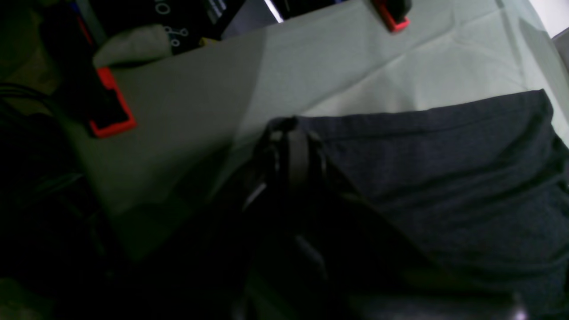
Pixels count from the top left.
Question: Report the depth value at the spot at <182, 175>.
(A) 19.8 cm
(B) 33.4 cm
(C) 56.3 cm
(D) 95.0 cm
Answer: (A)

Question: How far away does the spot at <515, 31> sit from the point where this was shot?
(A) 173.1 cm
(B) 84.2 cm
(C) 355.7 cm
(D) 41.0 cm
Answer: (D)

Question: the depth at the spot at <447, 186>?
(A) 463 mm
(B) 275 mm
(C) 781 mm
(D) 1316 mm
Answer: (B)

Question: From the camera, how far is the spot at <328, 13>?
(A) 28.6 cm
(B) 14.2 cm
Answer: (A)

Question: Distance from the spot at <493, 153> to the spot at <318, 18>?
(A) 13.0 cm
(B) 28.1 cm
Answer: (B)

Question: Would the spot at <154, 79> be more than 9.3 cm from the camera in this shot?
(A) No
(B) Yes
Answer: (B)

